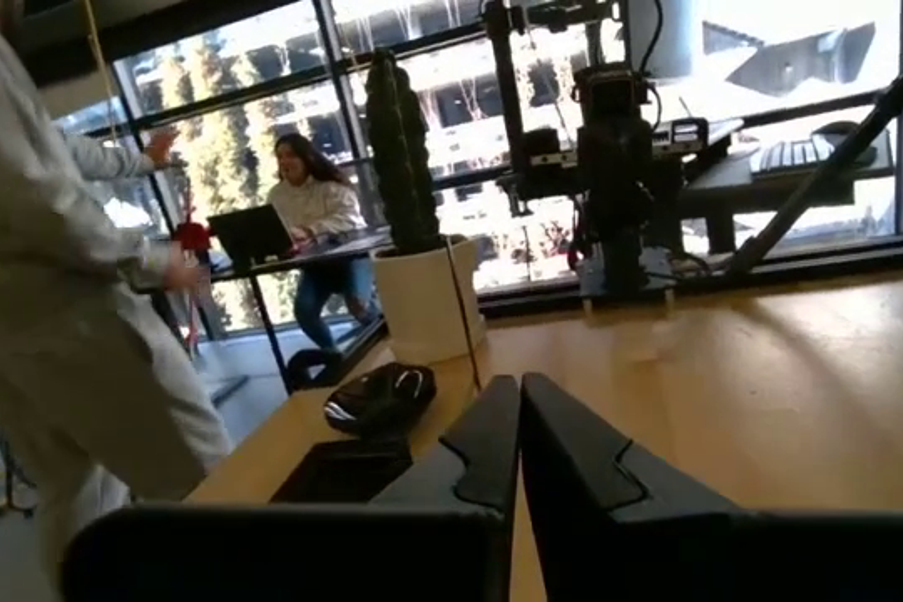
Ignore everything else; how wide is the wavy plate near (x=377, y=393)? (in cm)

I'd say 9.0 cm.

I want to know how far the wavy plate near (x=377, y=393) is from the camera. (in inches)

Around 17.5 in.

